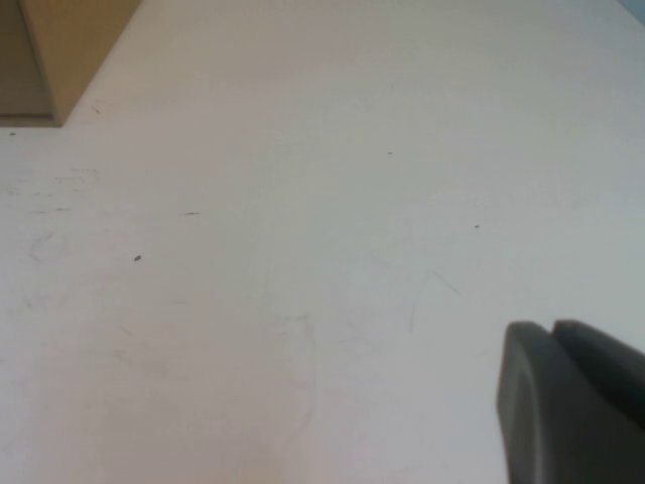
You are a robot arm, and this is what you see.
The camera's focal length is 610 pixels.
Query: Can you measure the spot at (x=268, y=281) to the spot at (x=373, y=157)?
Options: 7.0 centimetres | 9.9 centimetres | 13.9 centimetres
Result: 13.9 centimetres
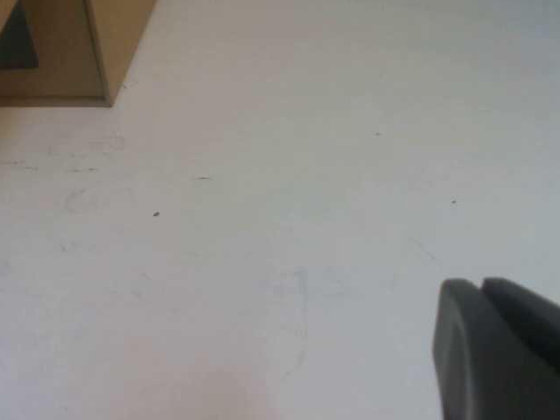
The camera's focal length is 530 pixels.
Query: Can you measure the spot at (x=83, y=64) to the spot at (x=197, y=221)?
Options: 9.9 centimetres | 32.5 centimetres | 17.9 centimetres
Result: 17.9 centimetres
